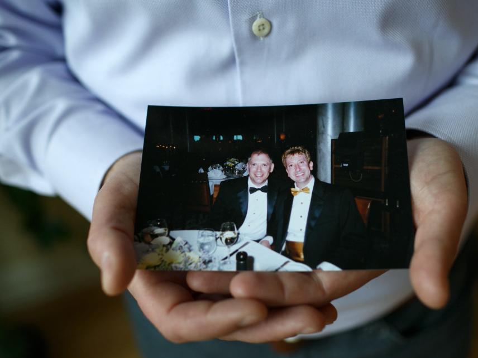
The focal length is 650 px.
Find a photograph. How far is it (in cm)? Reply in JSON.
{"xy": [275, 188], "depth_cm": 36.5}
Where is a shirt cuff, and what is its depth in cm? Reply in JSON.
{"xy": [476, 136], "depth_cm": 38.2}
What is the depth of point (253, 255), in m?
0.345
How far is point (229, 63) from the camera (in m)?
0.387
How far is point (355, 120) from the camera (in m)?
0.372
